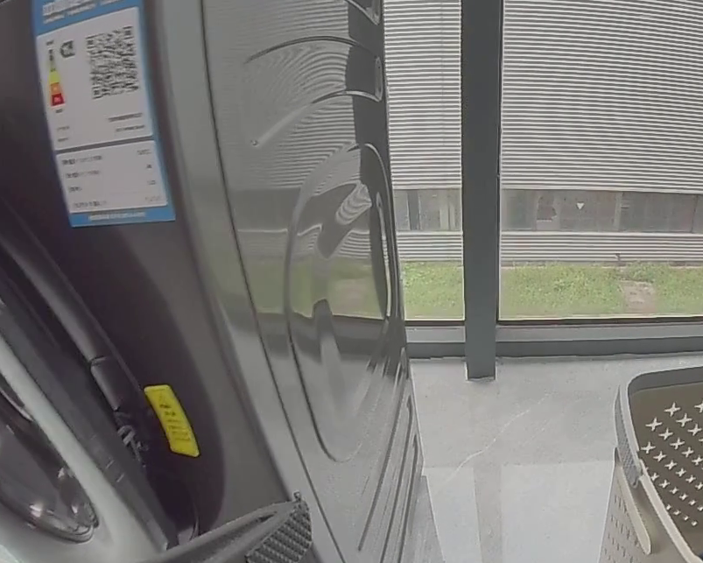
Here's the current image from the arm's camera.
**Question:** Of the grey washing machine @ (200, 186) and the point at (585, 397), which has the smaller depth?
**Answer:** The grey washing machine @ (200, 186).

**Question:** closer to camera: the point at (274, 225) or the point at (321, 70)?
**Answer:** The point at (274, 225).

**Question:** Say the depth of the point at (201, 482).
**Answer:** 0.296 m.

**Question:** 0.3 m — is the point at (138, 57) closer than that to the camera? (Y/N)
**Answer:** Y.

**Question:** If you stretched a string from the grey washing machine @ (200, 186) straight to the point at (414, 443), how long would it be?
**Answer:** 0.586 m.

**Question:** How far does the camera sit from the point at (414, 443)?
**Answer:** 0.689 m.

